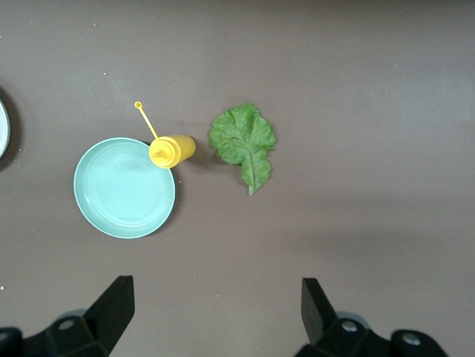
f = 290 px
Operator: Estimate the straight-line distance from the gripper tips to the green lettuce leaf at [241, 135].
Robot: 40.5 cm.
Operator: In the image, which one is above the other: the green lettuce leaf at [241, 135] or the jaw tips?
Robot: The green lettuce leaf at [241, 135].
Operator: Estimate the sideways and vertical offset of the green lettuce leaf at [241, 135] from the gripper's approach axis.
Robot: 1.9 cm to the right, then 9.8 cm up.
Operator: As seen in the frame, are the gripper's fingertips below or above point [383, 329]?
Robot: Above.
